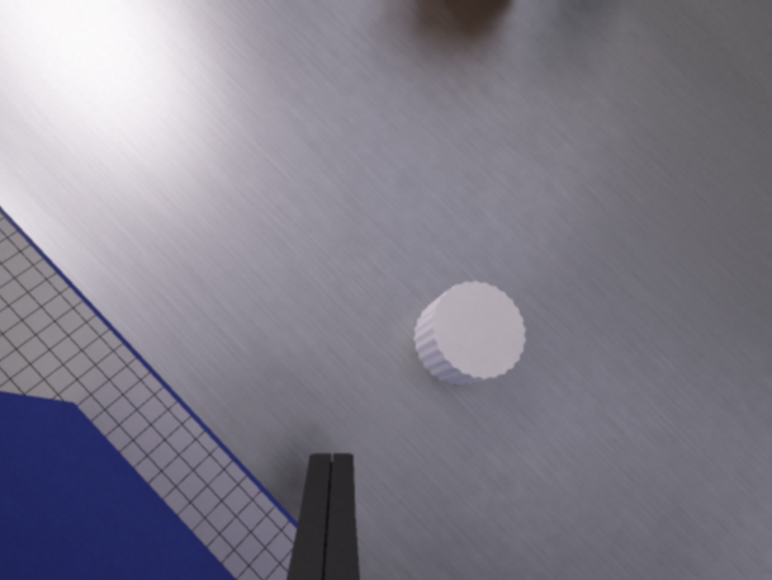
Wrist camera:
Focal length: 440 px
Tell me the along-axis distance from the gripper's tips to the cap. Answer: Roughly 2.1 in
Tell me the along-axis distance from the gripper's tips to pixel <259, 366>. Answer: Roughly 2.0 in
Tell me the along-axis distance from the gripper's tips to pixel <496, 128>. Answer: Roughly 6.4 in
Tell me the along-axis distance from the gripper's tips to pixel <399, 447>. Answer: Roughly 1.3 in
